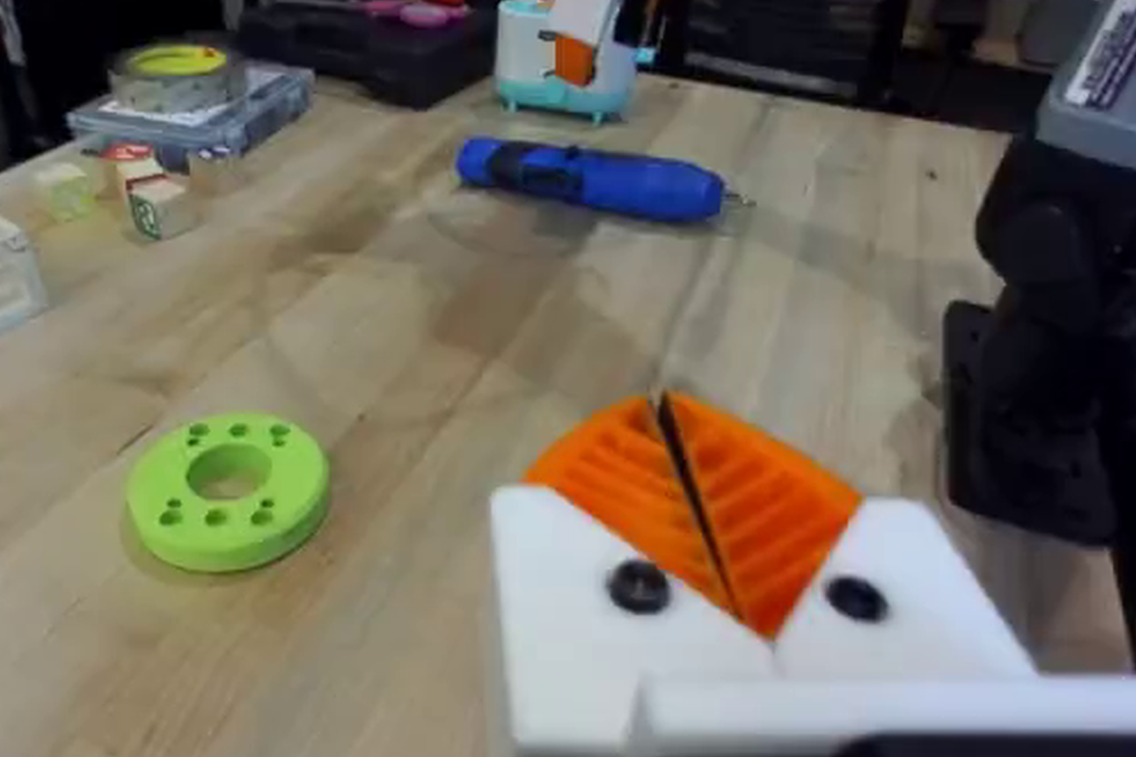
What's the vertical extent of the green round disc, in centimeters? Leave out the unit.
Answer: 2.0
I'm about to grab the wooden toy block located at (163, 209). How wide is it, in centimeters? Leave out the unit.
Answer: 4.6
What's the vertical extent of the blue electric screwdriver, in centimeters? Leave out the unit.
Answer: 4.0
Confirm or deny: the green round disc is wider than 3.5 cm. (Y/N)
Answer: Y
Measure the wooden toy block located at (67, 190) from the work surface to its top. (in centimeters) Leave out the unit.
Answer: 3.0
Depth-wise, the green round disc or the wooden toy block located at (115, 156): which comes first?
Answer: green round disc
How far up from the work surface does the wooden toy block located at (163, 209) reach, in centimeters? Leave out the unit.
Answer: 3.1
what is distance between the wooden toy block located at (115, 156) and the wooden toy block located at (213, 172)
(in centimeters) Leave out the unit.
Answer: 7.2
